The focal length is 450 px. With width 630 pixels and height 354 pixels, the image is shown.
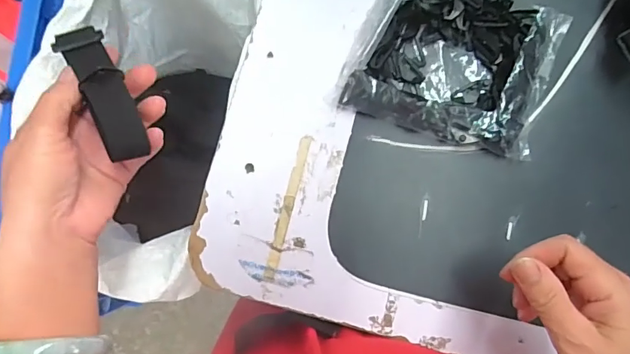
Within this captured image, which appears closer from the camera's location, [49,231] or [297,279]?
[49,231]

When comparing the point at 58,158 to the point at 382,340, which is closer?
the point at 58,158

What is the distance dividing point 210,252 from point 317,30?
0.223 m

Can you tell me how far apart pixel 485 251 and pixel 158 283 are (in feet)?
1.100

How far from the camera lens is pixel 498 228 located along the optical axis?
1.286 ft

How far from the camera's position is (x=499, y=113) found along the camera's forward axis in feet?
1.244

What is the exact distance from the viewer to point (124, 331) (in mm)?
1103

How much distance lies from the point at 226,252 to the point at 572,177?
0.318 metres

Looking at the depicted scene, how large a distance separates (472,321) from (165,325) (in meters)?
0.927

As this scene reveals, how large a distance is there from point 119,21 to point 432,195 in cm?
44.0

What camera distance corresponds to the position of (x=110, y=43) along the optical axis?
1.833 feet

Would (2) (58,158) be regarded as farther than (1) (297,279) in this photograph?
No

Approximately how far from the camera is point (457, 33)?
40.4 cm

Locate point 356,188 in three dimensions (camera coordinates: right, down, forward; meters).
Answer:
(0.038, 0.010, 0.404)

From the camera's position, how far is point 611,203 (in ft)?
1.248

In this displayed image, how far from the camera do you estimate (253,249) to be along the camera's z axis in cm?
40.4

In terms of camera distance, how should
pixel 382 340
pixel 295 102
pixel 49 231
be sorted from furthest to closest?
pixel 295 102, pixel 382 340, pixel 49 231

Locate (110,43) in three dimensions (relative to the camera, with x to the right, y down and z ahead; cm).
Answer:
(-23.5, -15.4, 55.9)

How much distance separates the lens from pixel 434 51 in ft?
1.339

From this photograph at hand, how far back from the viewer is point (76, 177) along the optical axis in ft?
0.999

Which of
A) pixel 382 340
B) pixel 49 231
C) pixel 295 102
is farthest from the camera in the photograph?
pixel 295 102

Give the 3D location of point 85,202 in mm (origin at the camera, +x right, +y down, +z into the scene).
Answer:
(-150, 18, 312)

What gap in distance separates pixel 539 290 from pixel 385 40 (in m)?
0.248
